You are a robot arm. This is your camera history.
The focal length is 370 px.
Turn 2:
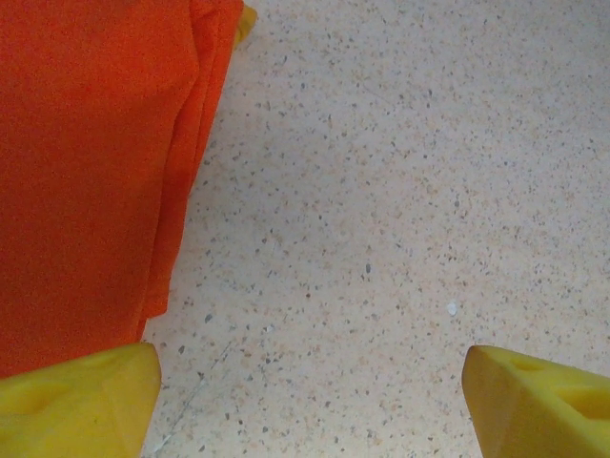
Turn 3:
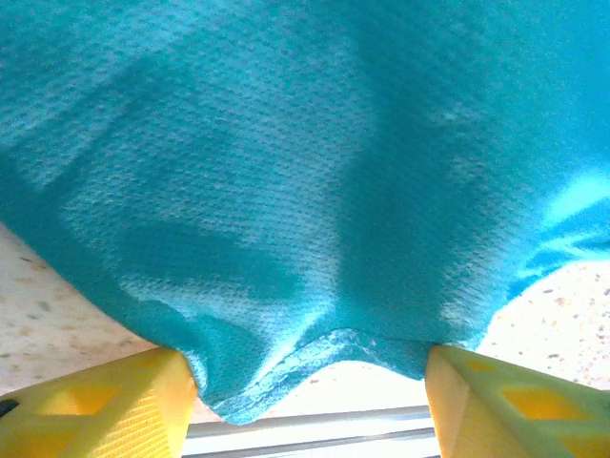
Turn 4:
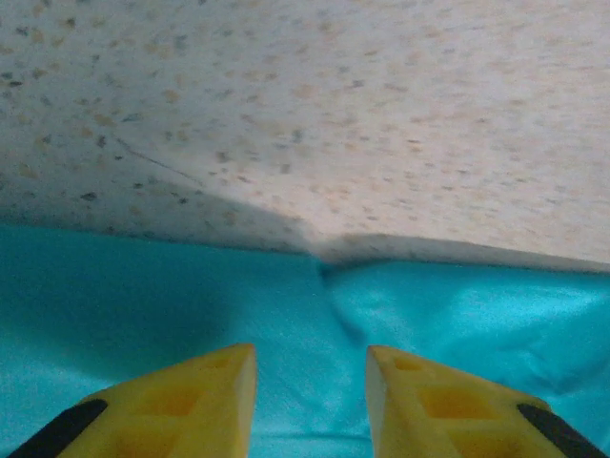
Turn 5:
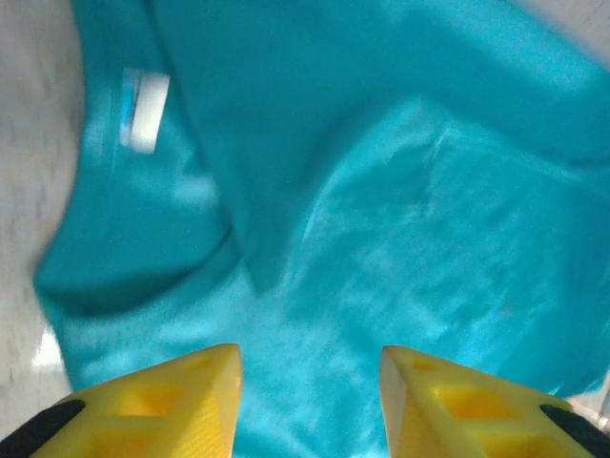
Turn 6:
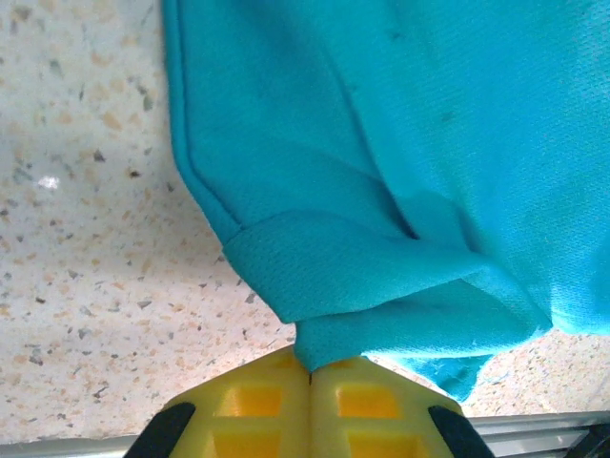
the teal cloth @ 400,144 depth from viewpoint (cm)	11
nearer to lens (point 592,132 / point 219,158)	point 219,158
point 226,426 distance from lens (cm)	6
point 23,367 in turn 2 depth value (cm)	13
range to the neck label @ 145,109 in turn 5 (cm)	15
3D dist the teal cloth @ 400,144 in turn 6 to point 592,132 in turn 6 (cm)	7
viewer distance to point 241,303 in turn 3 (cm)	9
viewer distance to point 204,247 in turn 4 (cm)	12
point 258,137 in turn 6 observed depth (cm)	9
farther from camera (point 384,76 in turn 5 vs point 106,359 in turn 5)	point 384,76 in turn 5
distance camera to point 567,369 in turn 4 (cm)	27
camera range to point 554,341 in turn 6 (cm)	21
